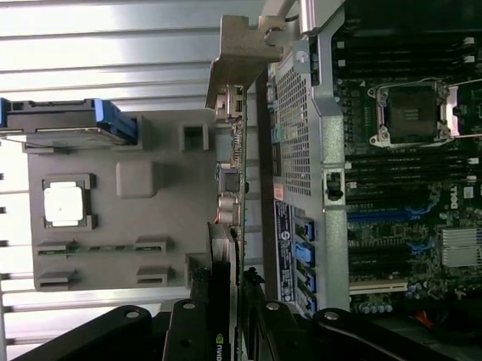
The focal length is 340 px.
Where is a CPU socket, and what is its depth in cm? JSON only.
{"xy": [412, 113], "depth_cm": 38.4}
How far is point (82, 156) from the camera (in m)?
0.387
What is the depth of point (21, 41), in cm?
39.3
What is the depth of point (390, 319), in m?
0.384
